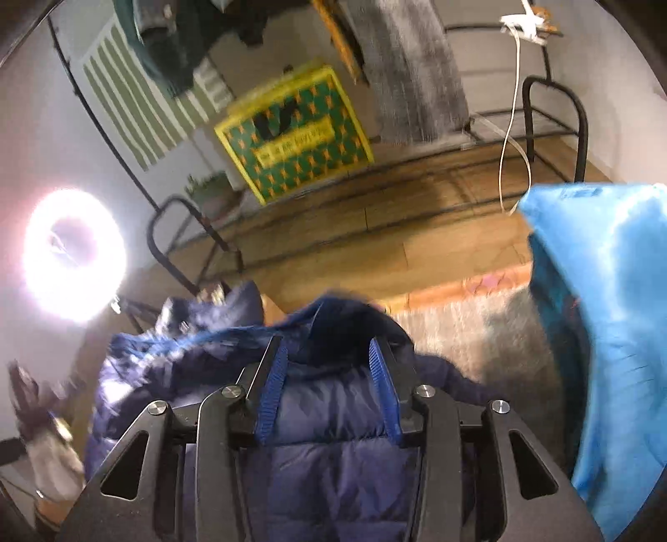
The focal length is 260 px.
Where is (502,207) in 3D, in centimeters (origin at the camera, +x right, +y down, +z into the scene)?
(53.8, -21.2, 63.2)

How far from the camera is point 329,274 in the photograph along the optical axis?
0.73 metres

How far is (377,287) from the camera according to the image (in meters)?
0.65

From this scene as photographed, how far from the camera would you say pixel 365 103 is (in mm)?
507

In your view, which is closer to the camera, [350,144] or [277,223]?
[350,144]

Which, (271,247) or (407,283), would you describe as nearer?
(407,283)

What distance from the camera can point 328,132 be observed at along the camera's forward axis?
53.8 cm

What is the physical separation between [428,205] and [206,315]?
2.351 feet

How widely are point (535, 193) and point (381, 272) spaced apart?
0.55m

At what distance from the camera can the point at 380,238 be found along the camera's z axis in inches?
29.28

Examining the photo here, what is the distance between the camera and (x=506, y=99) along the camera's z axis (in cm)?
65.0

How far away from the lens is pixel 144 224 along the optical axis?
4.017 ft

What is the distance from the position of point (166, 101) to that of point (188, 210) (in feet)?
1.76

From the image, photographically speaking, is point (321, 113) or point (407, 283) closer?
point (321, 113)

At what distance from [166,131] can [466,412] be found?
861mm

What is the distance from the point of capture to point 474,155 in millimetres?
792

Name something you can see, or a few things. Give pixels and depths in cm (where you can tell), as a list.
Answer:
- light blue garment [605, 334]
- yellow-green patterned bag [292, 129]: 53.1 cm
- jacket [334, 417]
- black metal rack [555, 121]

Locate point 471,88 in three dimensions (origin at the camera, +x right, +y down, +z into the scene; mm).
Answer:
(564, -740, 683)
